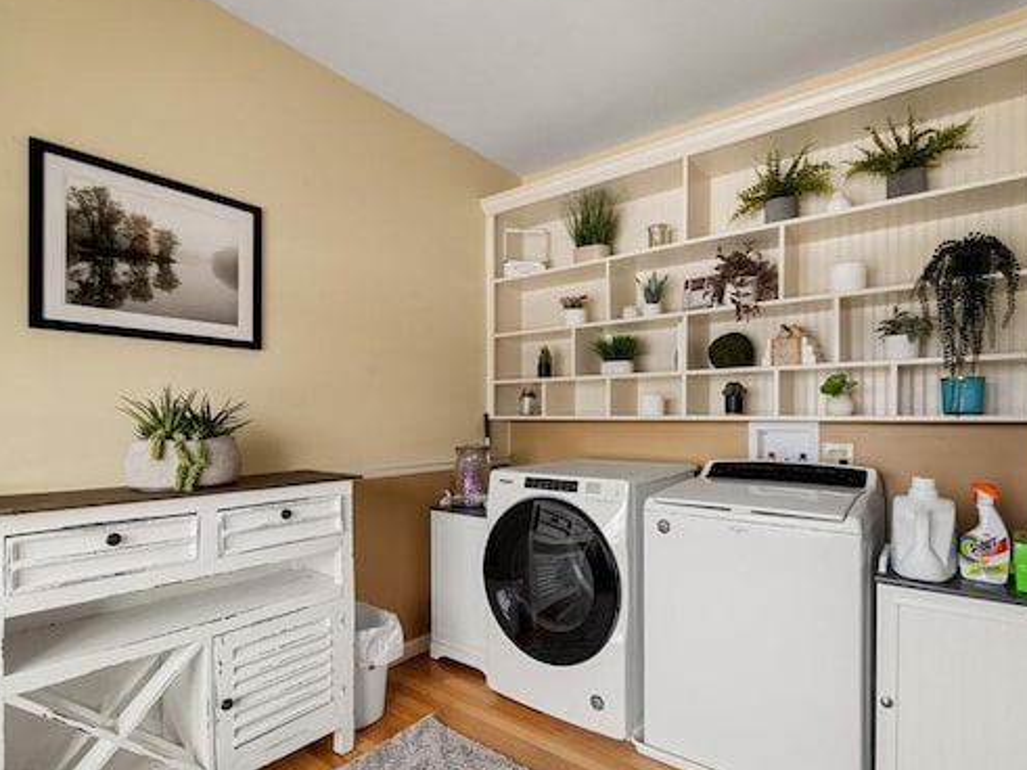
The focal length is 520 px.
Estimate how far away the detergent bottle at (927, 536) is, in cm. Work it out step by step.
Opposite edges: (921, 476), (923, 582)
Real span: about 29.3 cm
Span in the image = sqrt((923 - 921)^2 + (582 - 476)^2) = 106 px
Distance from the camera = focal length * real span / span in the image = 520 * 29.3 / 106 = 143.7 cm
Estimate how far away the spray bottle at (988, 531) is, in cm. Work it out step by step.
Opposite edges: (985, 483), (984, 584)
Real span: about 26.8 cm
Span in the image = sqrt((985 - 984)^2 + (584 - 483)^2) = 101 px
Distance from the camera = focal length * real span / span in the image = 520 * 26.8 / 101 = 138.0 cm
